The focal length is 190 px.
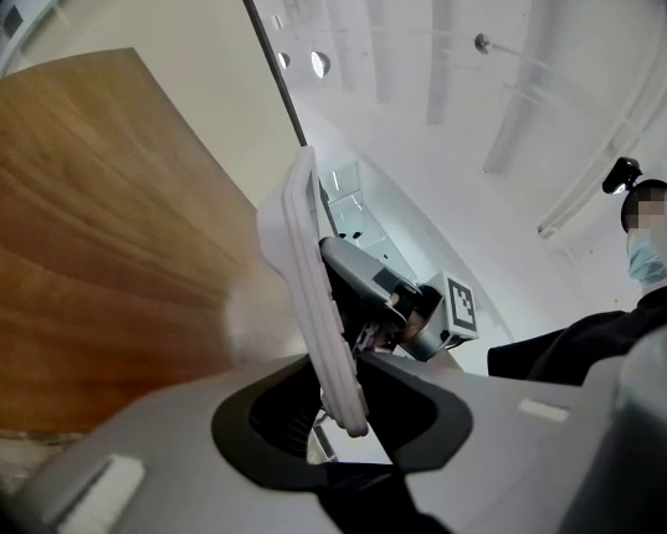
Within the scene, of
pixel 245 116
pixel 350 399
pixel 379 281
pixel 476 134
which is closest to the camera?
pixel 350 399

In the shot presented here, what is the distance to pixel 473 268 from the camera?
1.989 meters

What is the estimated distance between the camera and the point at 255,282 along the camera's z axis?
418mm

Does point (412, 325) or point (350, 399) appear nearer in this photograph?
point (350, 399)

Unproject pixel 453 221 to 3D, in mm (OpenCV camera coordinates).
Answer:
(1618, -612, 2209)

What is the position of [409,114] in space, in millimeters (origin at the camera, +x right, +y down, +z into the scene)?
(1511, -3109, 3007)

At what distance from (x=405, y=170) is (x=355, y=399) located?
10.517 feet

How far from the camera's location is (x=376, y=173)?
2990mm

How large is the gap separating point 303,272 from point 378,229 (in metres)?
4.315

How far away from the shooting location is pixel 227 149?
1.493 ft

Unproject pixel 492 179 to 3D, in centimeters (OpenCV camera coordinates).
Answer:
(245.2, -136.3, 219.1)

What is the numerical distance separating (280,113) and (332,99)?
496.6cm

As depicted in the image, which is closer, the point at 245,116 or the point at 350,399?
the point at 350,399

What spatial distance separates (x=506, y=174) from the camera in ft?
6.723

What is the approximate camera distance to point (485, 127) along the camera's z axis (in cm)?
180.9

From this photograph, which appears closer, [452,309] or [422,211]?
[452,309]

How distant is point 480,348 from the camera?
2516 mm

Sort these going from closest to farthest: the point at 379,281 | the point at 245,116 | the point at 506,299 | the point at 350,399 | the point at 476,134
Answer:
the point at 350,399
the point at 379,281
the point at 245,116
the point at 506,299
the point at 476,134

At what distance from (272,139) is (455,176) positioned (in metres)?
2.955

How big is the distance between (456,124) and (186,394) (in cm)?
384.4

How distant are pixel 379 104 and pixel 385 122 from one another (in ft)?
2.342

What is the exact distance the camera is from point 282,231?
0.088m

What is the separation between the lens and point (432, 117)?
2.594m
